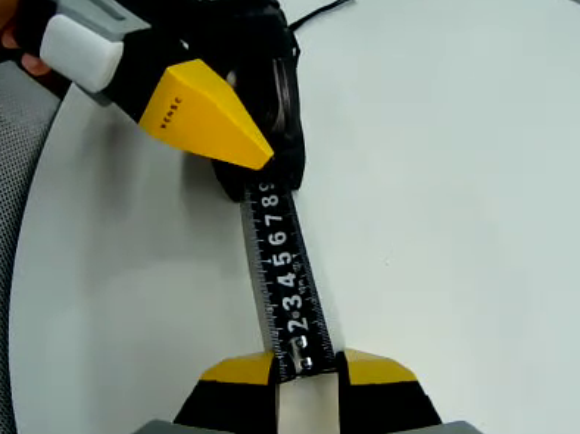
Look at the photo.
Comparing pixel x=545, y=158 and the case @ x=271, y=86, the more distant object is pixel x=545, y=158.
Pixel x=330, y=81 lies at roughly 8.2 inches from the camera.
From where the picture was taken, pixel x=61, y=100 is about 9.2 inches away.
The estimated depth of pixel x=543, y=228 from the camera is 5.8 inches.
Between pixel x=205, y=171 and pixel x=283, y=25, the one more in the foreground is pixel x=283, y=25.
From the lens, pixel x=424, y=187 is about 6.5 inches away.
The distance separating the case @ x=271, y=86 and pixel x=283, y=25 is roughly 1.1 inches.
